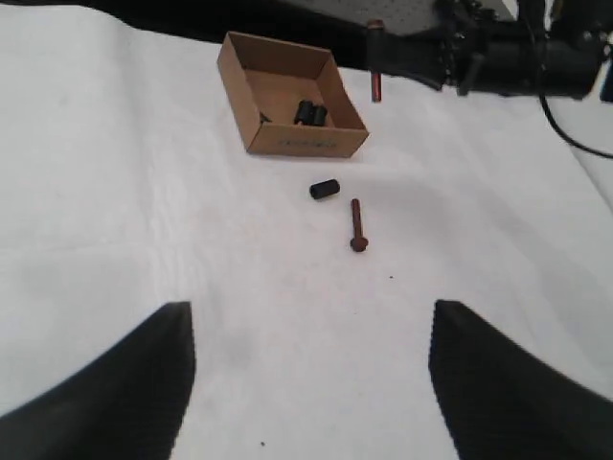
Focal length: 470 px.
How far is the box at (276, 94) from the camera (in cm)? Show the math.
Real size ≈ 16.4 cm
Opposite edges: (225, 92), (349, 97)
Size in pixels = √((349 − 225)² + (97 − 92)²) = 124 px
Depth = focal length × real size ÷ size in pixels = 470 × 16.4 ÷ 124 = 62.2 cm
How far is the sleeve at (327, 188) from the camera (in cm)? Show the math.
Real size ≈ 3.8 cm
Opposite edges: (309, 193), (339, 185)
Size in pixels = √((339 − 309)² + (193 − 185)²) = 31 px
Depth = focal length × real size ÷ size in pixels = 470 × 3.8 ÷ 31 = 57.6 cm
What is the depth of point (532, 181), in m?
0.802
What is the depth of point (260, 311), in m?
0.451
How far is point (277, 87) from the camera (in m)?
0.646
